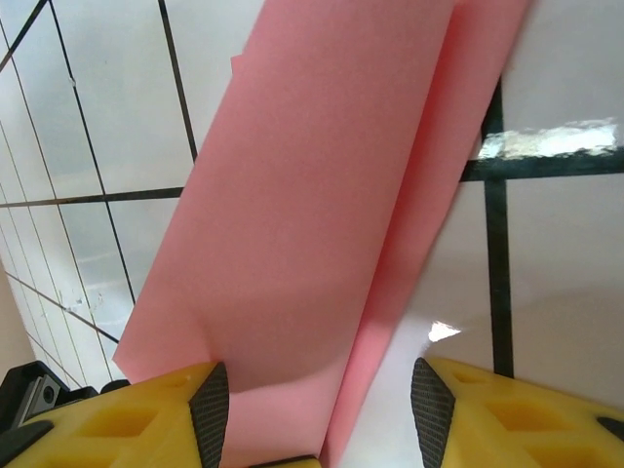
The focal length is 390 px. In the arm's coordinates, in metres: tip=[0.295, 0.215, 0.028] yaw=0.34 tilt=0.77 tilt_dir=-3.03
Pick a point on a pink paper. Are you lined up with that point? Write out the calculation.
Pink paper: at (260, 277)
Spot straight below the gripper: (339, 366)
Offset right in the picture ≈ -0.010 m
Offset up in the picture ≈ 0.027 m
Picture right, in the arm's axes = (cos(yaw), sin(yaw)) = (cos(0.34), sin(0.34)) = (0.943, 0.333)
Picture up, in the arm's axes = (-sin(yaw), cos(yaw)) = (-0.333, 0.943)
Move = offset right * picture right + offset up * picture up = -0.010 * (0.943, 0.333) + 0.027 * (-0.333, 0.943) = (-0.018, 0.022) m
Target = tip + move = (0.295, 0.215) + (-0.018, 0.022) = (0.277, 0.237) m
Distance to move = sqrt((-0.018)^2 + 0.022^2) = 0.028 m
Lined up (within 0.02 m)? 0.028 >= 0.02, so no
